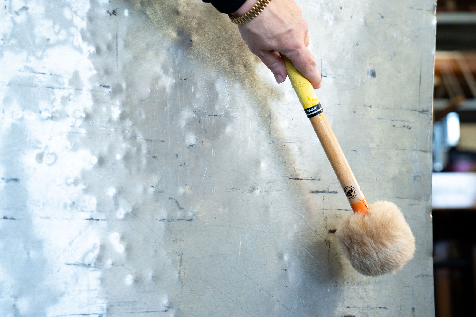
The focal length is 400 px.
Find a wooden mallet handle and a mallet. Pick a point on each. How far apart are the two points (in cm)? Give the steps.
Wooden mallet handle: pixel (327, 138), depth ~ 51.1 cm
Mallet: pixel (367, 223), depth ~ 49.3 cm
Difference across the image ~ 11.6 cm
Depth difference = 51.1 - 49.3 = 1.8 cm
Total distance = sqrt(difference across the image**2 + depth difference**2) = sqrt(11.6**2 + 1.8**2) = 11.7 cm
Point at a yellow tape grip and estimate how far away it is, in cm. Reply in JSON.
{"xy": [301, 85], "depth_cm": 51.1}
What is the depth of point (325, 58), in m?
0.607
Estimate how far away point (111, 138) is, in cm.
52.9
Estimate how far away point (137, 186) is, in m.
0.533
